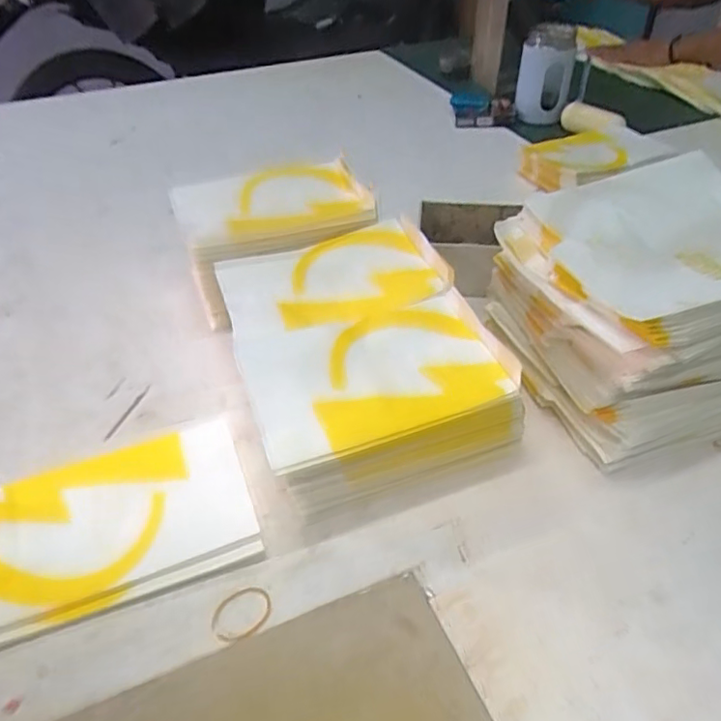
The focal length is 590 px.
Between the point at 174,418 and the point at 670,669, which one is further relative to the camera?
the point at 174,418

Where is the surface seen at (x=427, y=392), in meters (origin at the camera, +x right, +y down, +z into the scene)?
(0.047, 0.022, 0.411)

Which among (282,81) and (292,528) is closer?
(292,528)

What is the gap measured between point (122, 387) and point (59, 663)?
229mm

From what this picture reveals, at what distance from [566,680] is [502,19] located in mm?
1051

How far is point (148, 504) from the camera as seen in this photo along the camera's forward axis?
16.88 inches

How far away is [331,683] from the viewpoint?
0.338 m

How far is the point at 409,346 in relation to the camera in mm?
444

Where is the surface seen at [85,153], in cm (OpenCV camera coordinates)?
(-43.4, -32.8, 93.9)

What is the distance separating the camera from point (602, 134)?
2.568ft

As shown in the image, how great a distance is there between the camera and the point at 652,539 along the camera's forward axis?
1.325ft

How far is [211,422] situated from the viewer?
48.2cm

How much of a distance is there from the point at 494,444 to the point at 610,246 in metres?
0.168

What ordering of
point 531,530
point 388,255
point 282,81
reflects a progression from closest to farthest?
1. point 531,530
2. point 388,255
3. point 282,81

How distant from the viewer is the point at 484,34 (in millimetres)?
1085

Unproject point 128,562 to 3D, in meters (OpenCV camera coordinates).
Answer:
(-0.153, 0.134, 0.392)

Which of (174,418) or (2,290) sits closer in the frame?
(174,418)

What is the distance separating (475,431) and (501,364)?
50mm

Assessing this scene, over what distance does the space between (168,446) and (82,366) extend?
0.142m

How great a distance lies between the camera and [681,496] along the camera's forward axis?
16.88 inches

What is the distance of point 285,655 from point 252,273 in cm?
30.9

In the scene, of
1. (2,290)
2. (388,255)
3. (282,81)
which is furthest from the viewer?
(282,81)

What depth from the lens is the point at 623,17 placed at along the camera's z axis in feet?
3.823
